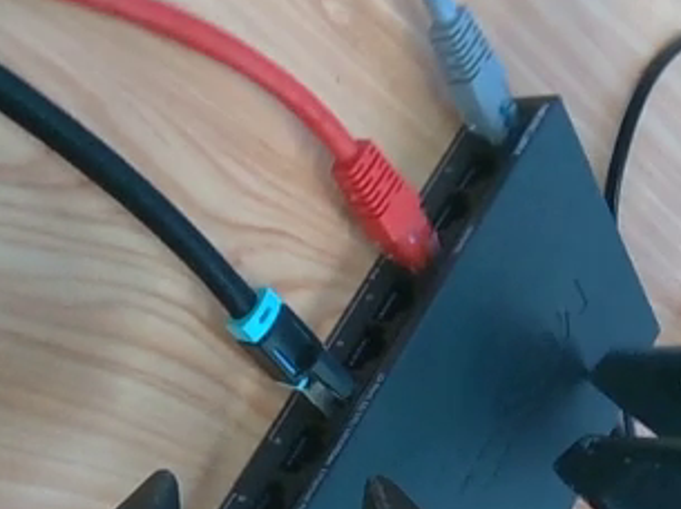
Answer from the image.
The physical width of the red plug at [385, 204] comes out to 1.4 centimetres.
From the lens, the red plug at [385, 204] is about 19.9 centimetres away.
